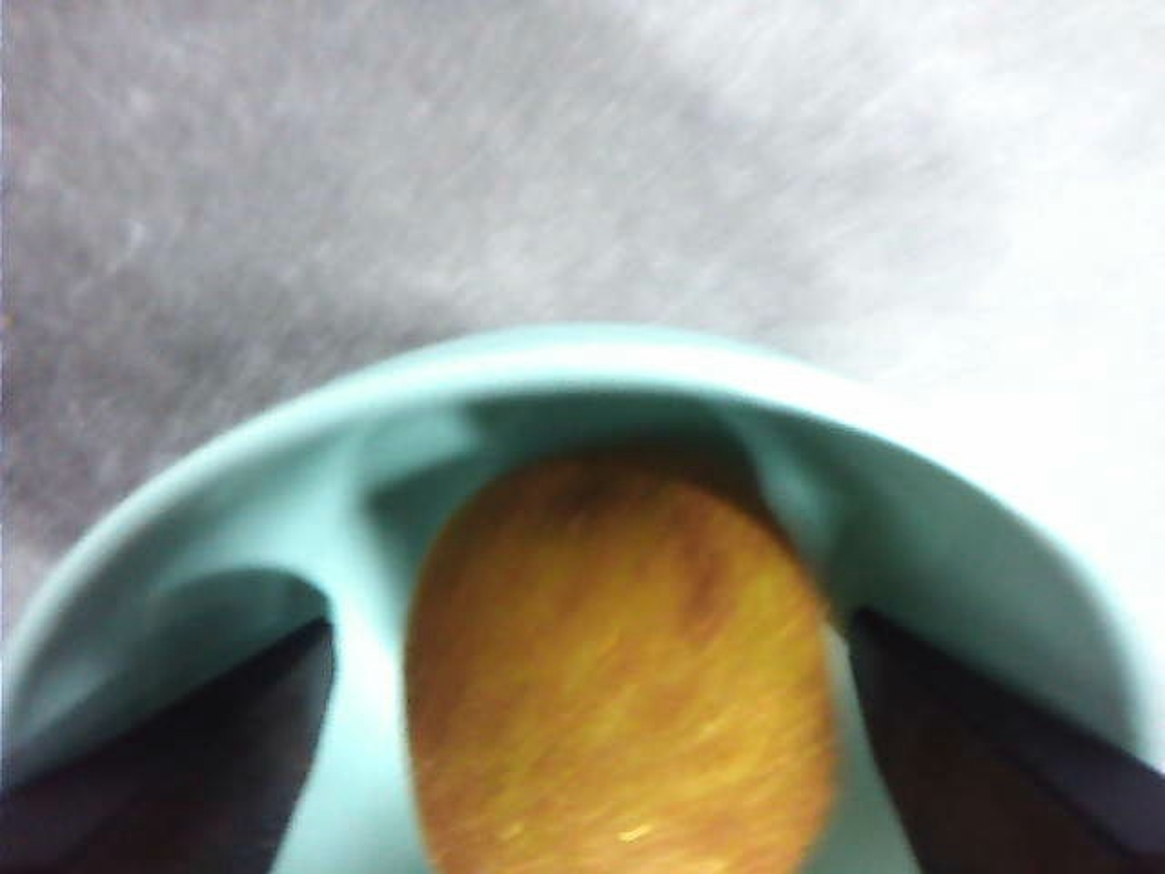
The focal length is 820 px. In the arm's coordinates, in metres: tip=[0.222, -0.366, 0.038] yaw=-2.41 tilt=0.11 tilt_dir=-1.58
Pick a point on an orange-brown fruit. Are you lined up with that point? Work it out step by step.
Orange-brown fruit: pixel (619, 676)
Going straight down, the gripper lands at: (602, 636)
Offset right in the picture ≈ -0.001 m
Offset up in the picture ≈ 0.012 m, ignoring height (the point only appears below the landing spot because of the viewpoint)
Picture right, in the arm's axes = (cos(yaw), sin(yaw)) = (cos(-2.41), sin(-2.41)) = (-0.744, -0.668)
Picture up, in the arm's axes = (-sin(yaw), cos(yaw)) = (0.668, -0.744)
Move = offset right × picture right + offset up × picture up = -0.001 × (-0.744, -0.668) + 0.012 × (0.668, -0.744) = (0.009, -0.008) m
Target = tip + move = (0.222, -0.366) + (0.009, -0.008) = (0.231, -0.374) m
Length of the move = √(0.009² + (-0.008)²) = 0.012 m
Lined up (within 0.02 m)? 0.012 < 0.02, so yes
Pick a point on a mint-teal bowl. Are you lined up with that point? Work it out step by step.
Mint-teal bowl: pixel (548, 374)
Going straight down, the gripper lands at: (602, 636)
Offset right in the picture ≈ -0.008 m
Offset up in the picture ≈ 0.048 m
Picture right, in the arm's axes = (cos(yaw), sin(yaw)) = (cos(-2.41), sin(-2.41)) = (-0.744, -0.668)
Picture up, in the arm's axes = (-sin(yaw), cos(yaw)) = (0.668, -0.744)
Move = offset right × picture right + offset up × picture up = -0.008 × (-0.744, -0.668) + 0.048 × (0.668, -0.744) = (0.038, -0.030) m
Target = tip + move = (0.222, -0.366) + (0.038, -0.030) = (0.260, -0.396) m
Length of the move = √(0.038² + (-0.030)²) = 0.048 m
Lined up (within 0.02 m)? 0.048 ≥ 0.02, so no
